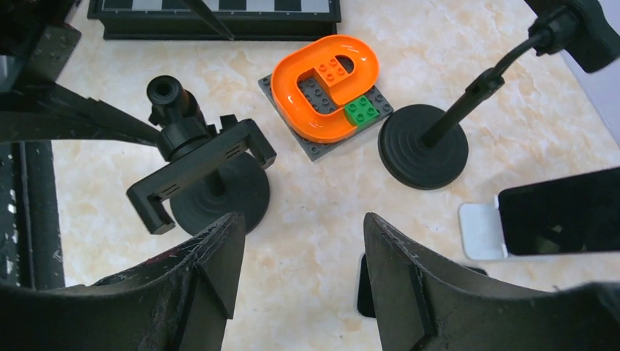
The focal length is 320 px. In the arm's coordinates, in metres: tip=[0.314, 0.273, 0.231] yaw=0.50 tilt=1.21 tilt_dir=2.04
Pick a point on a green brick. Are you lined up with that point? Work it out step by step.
Green brick: pixel (360, 112)
Going straight down, the gripper lands at: (287, 260)
Error right in the picture ≈ 0.081 m
Error up in the picture ≈ 0.169 m
Picture right, in the arm's axes = (cos(yaw), sin(yaw)) = (cos(0.50), sin(0.50)) = (0.878, 0.479)
Picture up, in the arm's axes = (-sin(yaw), cos(yaw)) = (-0.479, 0.878)
Move = error right × picture right + error up × picture up = 0.081 × (0.878, 0.479) + 0.169 × (-0.479, 0.878) = (-0.010, 0.187) m
New position = tip + move = (0.314, 0.273) + (-0.010, 0.187) = (0.304, 0.460) m
Distance to move = √((-0.010)² + 0.187²) = 0.187 m
Lined up (within 0.02 m)? 0.187 ≥ 0.02, so no
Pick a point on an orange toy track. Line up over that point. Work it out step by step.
Orange toy track: pixel (311, 62)
Going straight down, the gripper lands at: (287, 260)
Error right in the picture ≈ 0.022 m
Error up in the picture ≈ 0.241 m
Picture right, in the arm's axes = (cos(yaw), sin(yaw)) = (cos(0.50), sin(0.50)) = (0.878, 0.479)
Picture up, in the arm's axes = (-sin(yaw), cos(yaw)) = (-0.479, 0.878)
Move = error right × picture right + error up × picture up = 0.022 × (0.878, 0.479) + 0.241 × (-0.479, 0.878) = (-0.096, 0.222) m
New position = tip + move = (0.314, 0.273) + (-0.096, 0.222) = (0.218, 0.495) m
Distance to move = √((-0.096)² + 0.222²) = 0.242 m
Lined up before moving (within 0.02 m)? 0.242 ≥ 0.02, so no
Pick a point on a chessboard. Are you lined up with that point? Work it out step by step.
Chessboard: pixel (136, 20)
Going straight down, the gripper lands at: (287, 260)
Error right in the picture ≈ -0.200 m
Error up in the picture ≈ 0.289 m
Picture right, in the arm's axes = (cos(yaw), sin(yaw)) = (cos(0.50), sin(0.50)) = (0.878, 0.479)
Picture up, in the arm's axes = (-sin(yaw), cos(yaw)) = (-0.479, 0.878)
Move = error right × picture right + error up × picture up = -0.200 × (0.878, 0.479) + 0.289 × (-0.479, 0.878) = (-0.314, 0.158) m
New position = tip + move = (0.314, 0.273) + (-0.314, 0.158) = (0.000, 0.431) m
Distance to move = √((-0.314)² + 0.158²) = 0.352 m
Lined up (within 0.02 m)? 0.352 ≥ 0.02, so no
